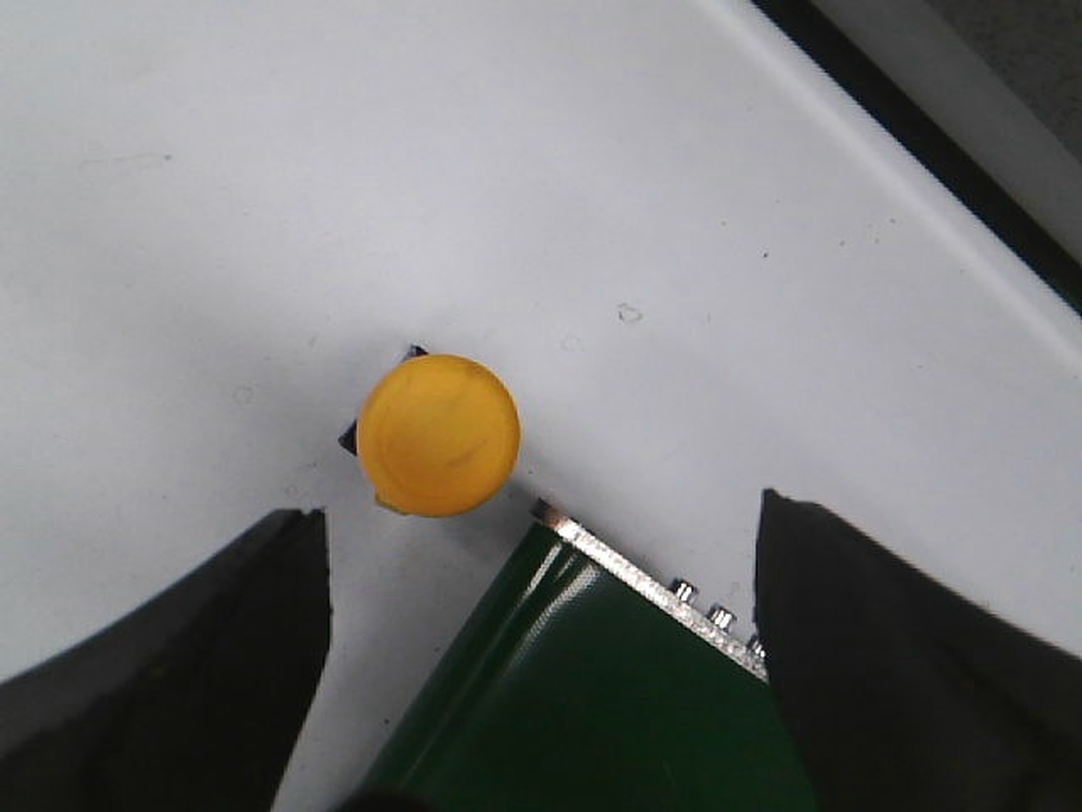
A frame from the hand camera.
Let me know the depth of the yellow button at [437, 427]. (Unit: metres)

0.196 m.

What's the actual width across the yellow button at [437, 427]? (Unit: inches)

1.5 in.

